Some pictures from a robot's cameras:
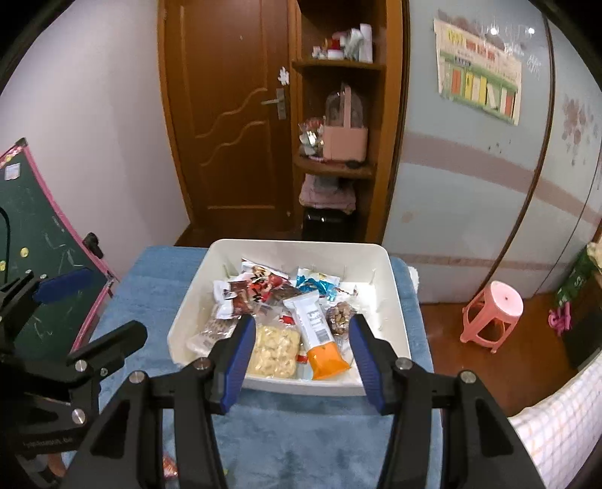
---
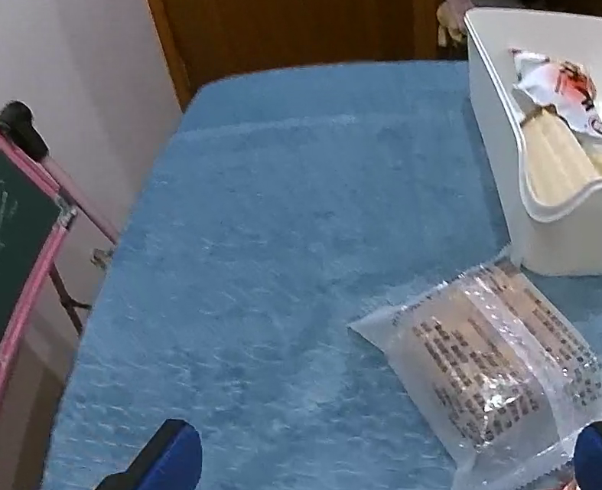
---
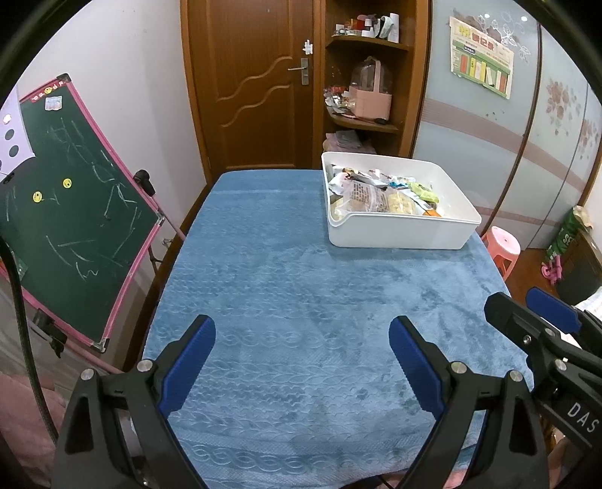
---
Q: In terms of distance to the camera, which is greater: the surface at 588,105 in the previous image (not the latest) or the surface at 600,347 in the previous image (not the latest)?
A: the surface at 588,105 in the previous image (not the latest)
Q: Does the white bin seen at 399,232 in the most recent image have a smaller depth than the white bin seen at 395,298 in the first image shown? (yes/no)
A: no
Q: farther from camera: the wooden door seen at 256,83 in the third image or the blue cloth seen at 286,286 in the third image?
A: the wooden door
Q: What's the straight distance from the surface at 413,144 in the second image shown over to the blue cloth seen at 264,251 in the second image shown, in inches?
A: 6 in
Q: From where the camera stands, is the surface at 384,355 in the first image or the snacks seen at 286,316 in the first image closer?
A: the surface at 384,355 in the first image
